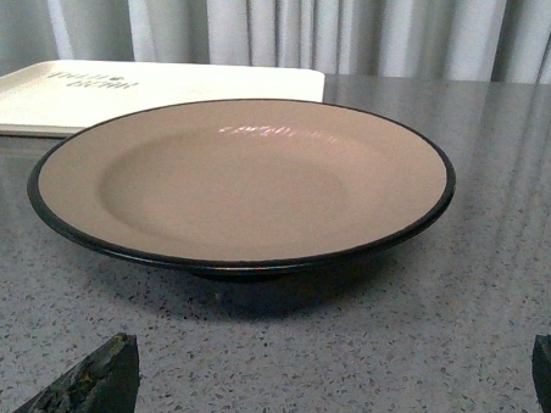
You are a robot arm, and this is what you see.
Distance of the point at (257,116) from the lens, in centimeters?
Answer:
I'd say 35.6 cm.
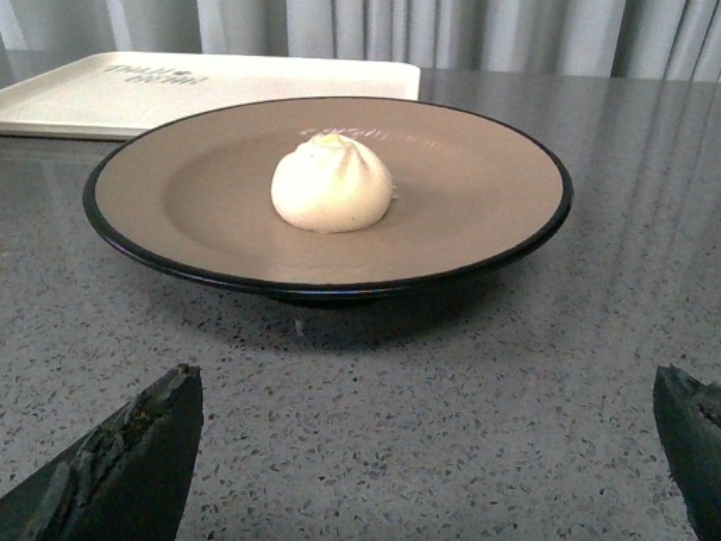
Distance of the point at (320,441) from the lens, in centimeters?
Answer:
I'd say 18.6 cm.
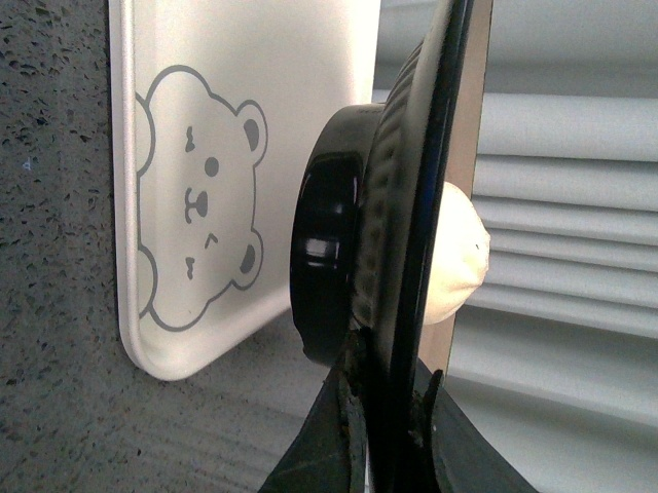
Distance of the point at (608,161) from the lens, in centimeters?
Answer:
I'd say 33.2 cm.
